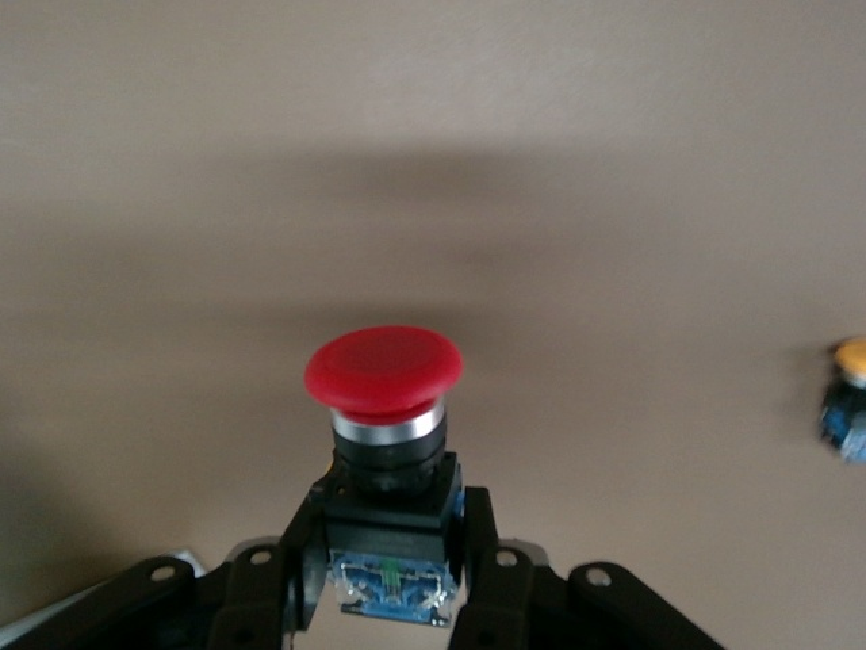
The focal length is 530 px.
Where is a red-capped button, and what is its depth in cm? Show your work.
Pixel: (383, 375)
Endpoints: (305, 375), (459, 375)
Size in pixels = 459 - 305 = 154 px
Physical size: about 3.8 cm
Depth = focal length * physical size / size in pixels = 530 * 3.8 / 154 = 13.1 cm
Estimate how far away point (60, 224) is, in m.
0.35
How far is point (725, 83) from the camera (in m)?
0.30
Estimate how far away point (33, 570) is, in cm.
46.2
